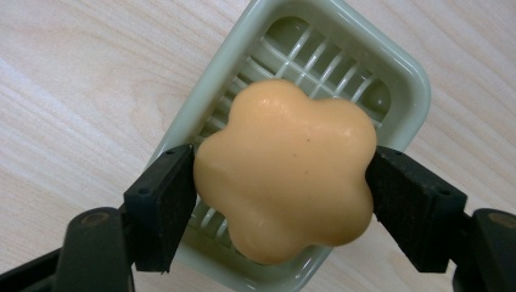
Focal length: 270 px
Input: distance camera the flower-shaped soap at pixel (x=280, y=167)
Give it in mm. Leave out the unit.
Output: 73
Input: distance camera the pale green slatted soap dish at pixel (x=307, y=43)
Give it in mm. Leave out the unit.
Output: 118
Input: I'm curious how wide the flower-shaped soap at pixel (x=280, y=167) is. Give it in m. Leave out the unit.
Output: 0.051
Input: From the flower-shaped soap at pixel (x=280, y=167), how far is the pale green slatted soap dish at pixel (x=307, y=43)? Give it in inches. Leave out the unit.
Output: 2.8
